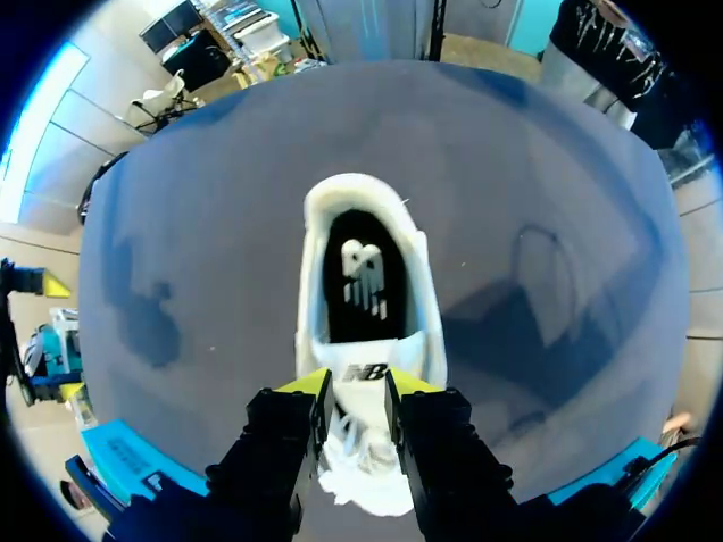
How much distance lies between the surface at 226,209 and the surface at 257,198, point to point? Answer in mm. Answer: 44 millimetres.
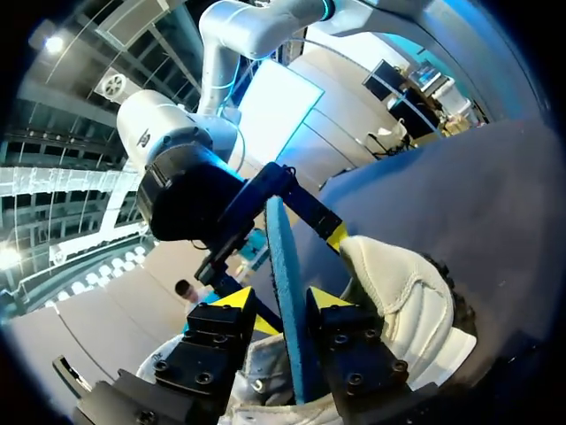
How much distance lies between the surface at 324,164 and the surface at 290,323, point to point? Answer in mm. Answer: 2138 millimetres.
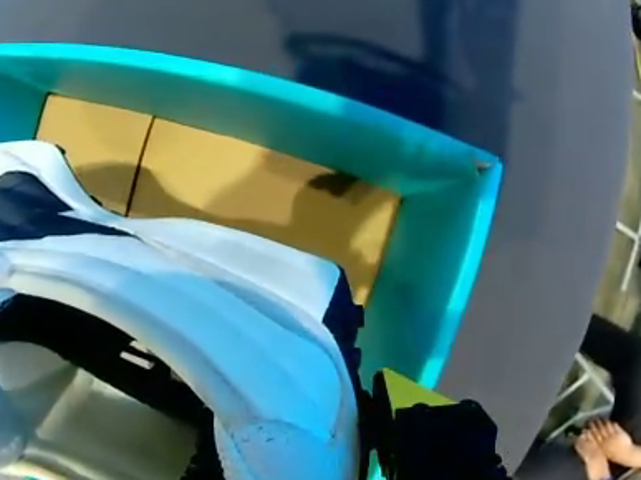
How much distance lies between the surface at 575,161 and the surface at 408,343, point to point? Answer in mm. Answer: 257 millimetres.
